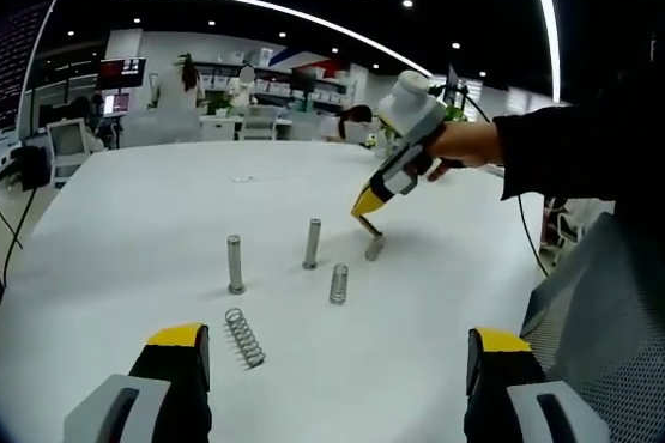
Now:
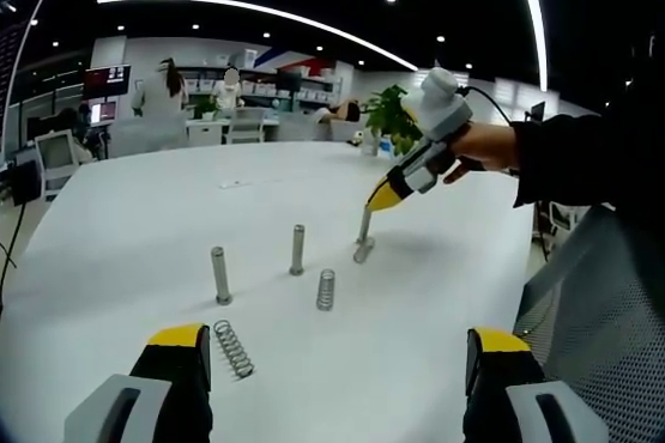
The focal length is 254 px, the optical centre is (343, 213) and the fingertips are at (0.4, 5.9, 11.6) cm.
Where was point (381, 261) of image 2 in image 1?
[393, 259]
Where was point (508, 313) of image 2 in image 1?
[512, 315]
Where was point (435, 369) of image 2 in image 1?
[440, 367]
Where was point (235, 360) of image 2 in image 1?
[246, 350]
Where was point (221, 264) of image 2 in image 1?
[236, 252]
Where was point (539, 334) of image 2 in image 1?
[544, 339]
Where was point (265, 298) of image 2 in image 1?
[278, 290]
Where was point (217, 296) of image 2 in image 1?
[230, 285]
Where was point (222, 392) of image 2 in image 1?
[230, 381]
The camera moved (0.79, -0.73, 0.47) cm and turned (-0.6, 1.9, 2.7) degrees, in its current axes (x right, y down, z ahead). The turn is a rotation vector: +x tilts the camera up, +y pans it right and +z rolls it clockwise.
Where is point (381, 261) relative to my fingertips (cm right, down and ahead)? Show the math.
Match in image 1: (393, 259)
Lens distortion: small
With the camera's turn undone = (393, 259) rotated by (0.6, -1.9, -2.7) degrees = (386, 254)
Disparity in y = 254 - 261 = -7 px, too small to triangulate
Depth by eye ≈ 33.5 cm
Right of the camera = (x - centre x) * depth / focal length = (381 - 343) * 33.5 / 254 = 5.0 cm
Down from the camera = (y - centre y) * depth / focal length = (261 - 213) * 33.5 / 254 = 6.3 cm
From the fingertips = (right, down, depth) - fingertips = (5.0, 6.3, 33.5) - (0.4, 5.9, 11.6) = (4.6, 0.4, 21.9) cm
If I closed now, would that point be between the fingertips? no
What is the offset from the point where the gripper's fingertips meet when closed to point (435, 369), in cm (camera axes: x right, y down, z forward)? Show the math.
Match in image 1: (440, 367)
Lens distortion: too large to triangulate
Depth by eye ≈ 17.6 cm
Right of the camera ≈ 7.8 cm
Down from the camera ≈ 13.2 cm
From the fingertips = (right, down, depth) - fingertips = (7.8, 13.2, 17.6) - (0.4, 5.9, 11.6) = (7.4, 7.3, 6.0) cm
If I closed now, would that point be between the fingertips? no
